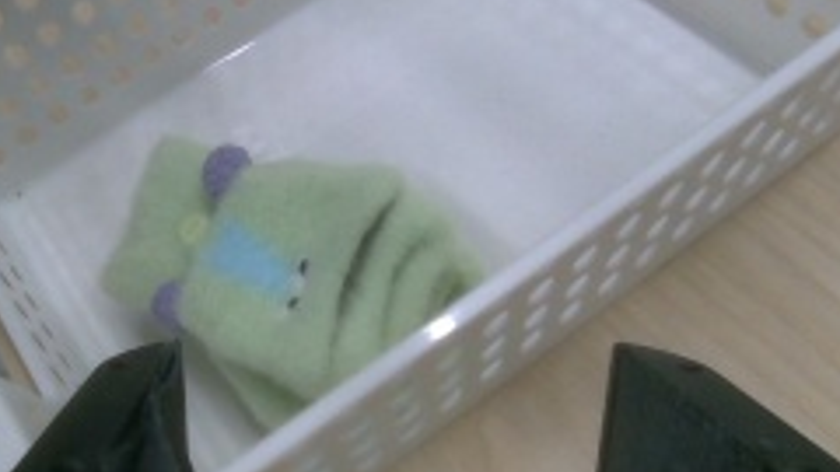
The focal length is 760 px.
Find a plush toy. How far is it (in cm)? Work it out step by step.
Position in the image: (292, 260)
Opposite edges: (203, 344), (358, 164)
Apparent size = sqrt((358 - 203)^2 + (344 - 164)^2) = 238 px
Actual size ≈ 7.2 cm
Distance from the camera = focal length * actual size / apparent size = 760 * 7.2 / 238 = 23.0 cm
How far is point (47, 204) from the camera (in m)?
0.31
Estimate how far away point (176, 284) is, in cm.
23.9
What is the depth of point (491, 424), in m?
0.24
